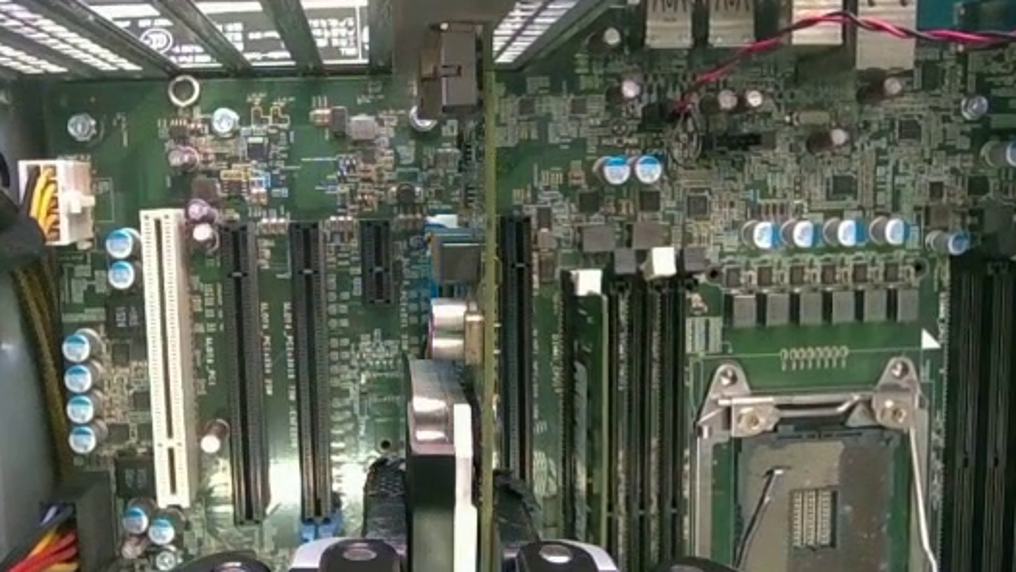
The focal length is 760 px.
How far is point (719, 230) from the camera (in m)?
0.23
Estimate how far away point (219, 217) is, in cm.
22.5
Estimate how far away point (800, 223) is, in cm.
22.4
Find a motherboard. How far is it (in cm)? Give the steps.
Location: (723, 323)
Edge pixels: (62, 276), (952, 344)
Size in the image = √((952 - 62)² + (344 - 276)²) = 893 px
True size ≈ 27.7 cm
Depth = focal length · true size / size in the image = 760 · 27.7 / 893 = 23.6 cm
